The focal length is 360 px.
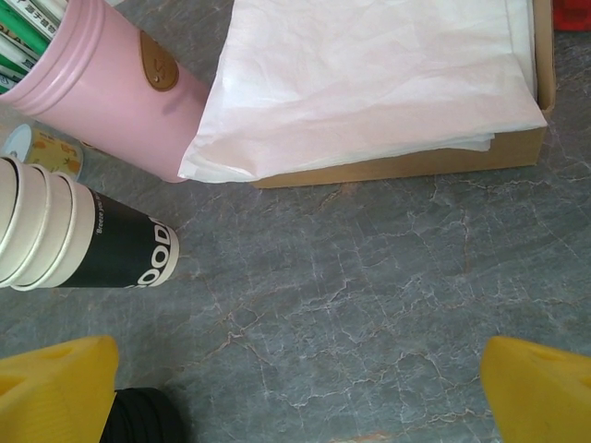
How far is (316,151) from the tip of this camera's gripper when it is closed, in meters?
0.139

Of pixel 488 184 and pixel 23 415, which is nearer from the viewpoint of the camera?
pixel 23 415

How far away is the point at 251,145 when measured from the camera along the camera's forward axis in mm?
240

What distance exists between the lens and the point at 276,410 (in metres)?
0.253

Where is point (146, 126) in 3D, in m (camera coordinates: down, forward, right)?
(-0.074, 0.290, -0.124)

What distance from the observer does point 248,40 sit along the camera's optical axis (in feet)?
0.916

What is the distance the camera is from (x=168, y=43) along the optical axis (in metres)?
0.447

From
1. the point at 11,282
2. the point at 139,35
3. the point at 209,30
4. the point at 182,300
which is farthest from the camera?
the point at 209,30

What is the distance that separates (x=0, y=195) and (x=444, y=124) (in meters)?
0.253

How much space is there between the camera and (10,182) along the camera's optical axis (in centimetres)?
21.6

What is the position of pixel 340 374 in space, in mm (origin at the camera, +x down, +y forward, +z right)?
(103, 238, 27)

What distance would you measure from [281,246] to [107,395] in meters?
0.201

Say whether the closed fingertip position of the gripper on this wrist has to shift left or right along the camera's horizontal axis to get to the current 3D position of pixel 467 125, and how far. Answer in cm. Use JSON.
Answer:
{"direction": "right", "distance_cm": 8.2}

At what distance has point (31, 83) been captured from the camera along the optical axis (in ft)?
0.750

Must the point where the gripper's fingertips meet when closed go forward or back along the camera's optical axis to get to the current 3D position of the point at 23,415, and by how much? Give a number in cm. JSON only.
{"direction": "back", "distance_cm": 3.0}

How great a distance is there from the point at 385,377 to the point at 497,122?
160 millimetres

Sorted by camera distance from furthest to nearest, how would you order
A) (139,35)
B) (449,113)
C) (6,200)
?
(139,35) > (6,200) > (449,113)

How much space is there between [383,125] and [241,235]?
15.9 cm

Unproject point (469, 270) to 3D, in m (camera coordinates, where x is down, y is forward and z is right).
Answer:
(0.032, 0.218, 0.103)

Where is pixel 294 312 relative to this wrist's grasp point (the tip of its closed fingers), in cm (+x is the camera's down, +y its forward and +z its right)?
(3.4, 17.3, -0.4)

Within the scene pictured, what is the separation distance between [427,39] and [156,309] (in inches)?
12.34

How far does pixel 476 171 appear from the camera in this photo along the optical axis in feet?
0.757

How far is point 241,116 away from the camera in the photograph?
266 mm

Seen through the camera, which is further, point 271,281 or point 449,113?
point 271,281

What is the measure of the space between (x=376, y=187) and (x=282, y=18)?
156 mm

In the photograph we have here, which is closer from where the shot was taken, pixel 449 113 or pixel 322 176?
pixel 449 113

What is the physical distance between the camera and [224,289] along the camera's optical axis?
0.303m
